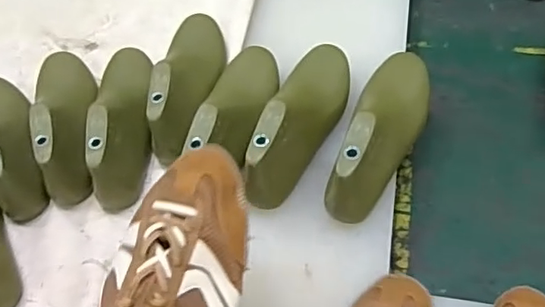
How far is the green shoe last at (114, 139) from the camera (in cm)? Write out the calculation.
Opposite edges: (120, 49), (116, 211)
Real size ≈ 20.2 cm
Apparent size = √((120 - 116)² + (211 - 49)²) = 162 px
Focal length ≈ 540 px
Depth = focal length · real size / apparent size = 540 · 20.2 / 162 = 67.3 cm
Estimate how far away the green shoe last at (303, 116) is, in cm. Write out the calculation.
Opposite edges: (343, 52), (247, 199)
Real size ≈ 20.5 cm
Apparent size = √((343 - 247)² + (199 - 52)²) = 176 px
Depth = focal length · real size / apparent size = 540 · 20.5 / 176 = 62.9 cm
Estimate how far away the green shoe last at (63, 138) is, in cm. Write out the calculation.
Opposite edges: (66, 51), (57, 204)
Real size ≈ 19.4 cm
Apparent size = √((66 - 57)² + (204 - 51)²) = 153 px
Depth = focal length · real size / apparent size = 540 · 19.4 / 153 = 68.5 cm
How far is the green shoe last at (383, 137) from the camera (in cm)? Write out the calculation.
Opposite edges: (418, 56), (336, 220)
Real size ≈ 20.7 cm
Apparent size = √((418 - 336)² + (220 - 56)²) = 183 px
Depth = focal length · real size / apparent size = 540 · 20.7 / 183 = 61.1 cm
